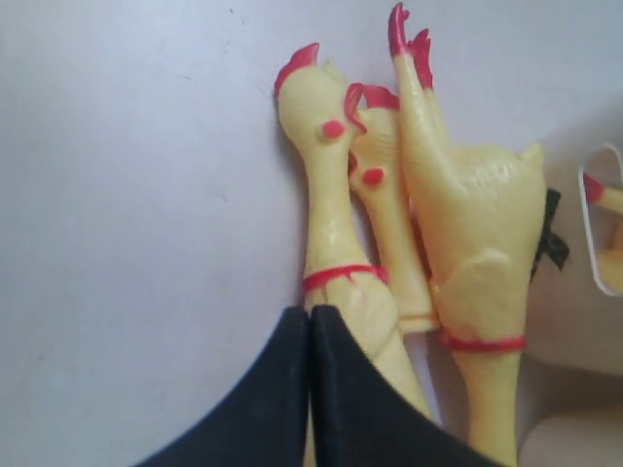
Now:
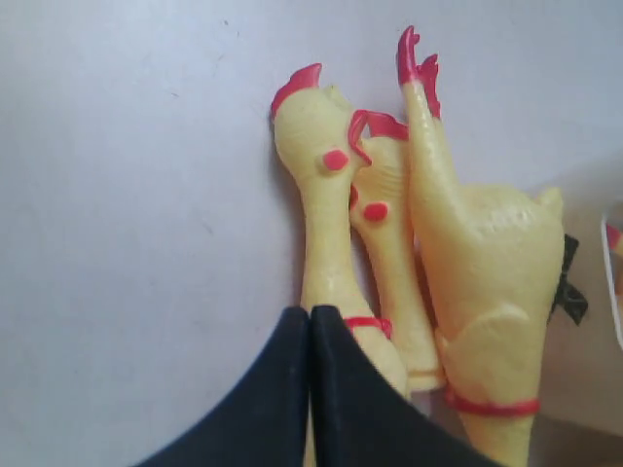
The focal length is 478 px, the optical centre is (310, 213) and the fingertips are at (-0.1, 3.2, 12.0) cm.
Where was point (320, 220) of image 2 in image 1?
[321, 183]
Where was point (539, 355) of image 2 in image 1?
[524, 296]
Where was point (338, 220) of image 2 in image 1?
[337, 182]
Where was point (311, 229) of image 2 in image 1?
[313, 192]
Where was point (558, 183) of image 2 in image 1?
[542, 142]
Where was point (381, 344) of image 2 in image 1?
[376, 287]
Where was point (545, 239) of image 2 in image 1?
[525, 190]
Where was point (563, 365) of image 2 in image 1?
[550, 310]
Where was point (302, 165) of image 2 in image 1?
[304, 137]
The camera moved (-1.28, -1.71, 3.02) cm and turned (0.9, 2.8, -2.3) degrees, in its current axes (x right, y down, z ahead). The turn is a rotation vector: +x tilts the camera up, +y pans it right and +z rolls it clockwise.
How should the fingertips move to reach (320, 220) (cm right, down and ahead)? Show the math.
Same point in image 1: (321, 183)
Lens distortion: small
Without the rotation = (321, 183) rotated by (-0.9, -2.8, 2.3) degrees = (299, 191)
Disparity in y = 191 − 220 = -29 px
Pixels from centre = 191 − 213 = -22 px
Depth = (focal length × move down − pixels from centre × move ahead) ÷ disparity = (478 × (-1.71) − (-22) × 3.02) ÷ (-29) = (-817.38 − (-66.44)) ÷ (-29) = -750.94 ÷ (-29) = 25.9 cm
Right of the camera = (x − centre x) × depth ÷ focal length = (320 − 310) × 25.9 ÷ 478 = 0.5 cm
Down from the camera = (y − centre y) × depth ÷ focal length = (220 − 213) × 25.9 ÷ 478 = 0.4 cm
Offset = (right, down, depth) − fingertips = (0.5, 0.4, 25.9) − (-0.1, 3.2, 12.0) = (0.6, -2.8, 13.9) cm
Between the fingers? no
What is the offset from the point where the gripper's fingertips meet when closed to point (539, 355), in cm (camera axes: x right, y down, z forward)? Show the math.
Same point in image 1: (524, 296)
Lens distortion: small
Without the rotation = (524, 296) rotated by (-0.9, -2.8, 2.3) degrees = (494, 310)
Disparity in x = 494 − 539 = -45 px
Pixels from centre = 494 − 310 = 184 px
Depth = (focal length × move right − pixels from centre × move ahead) ÷ disparity = (478 × (-1.28) − 184 × 3.02) ÷ (-45) = (-611.84 − 555.68) ÷ (-45) = -1167.52 ÷ (-45) = 25.9 cm
Right of the camera ≈ 12.3 cm
Down from the camera ≈ 7.6 cm
Offset = (right, down, depth) − fingertips = (12.3, 7.6, 25.9) − (-0.1, 3.2, 12.0) = (12.4, 4.4, 13.9) cm
Between the fingers? no
